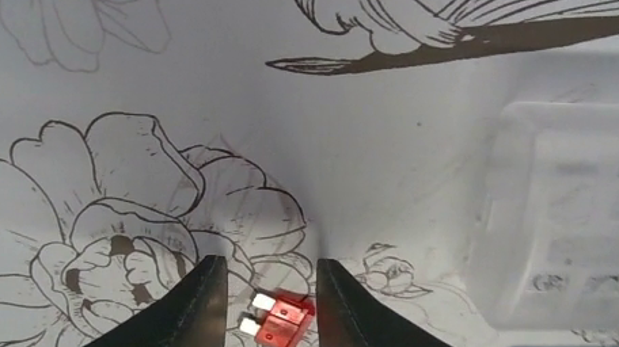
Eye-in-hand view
I need the width of the red fuse. I need it in millimetres.
About 19 mm.
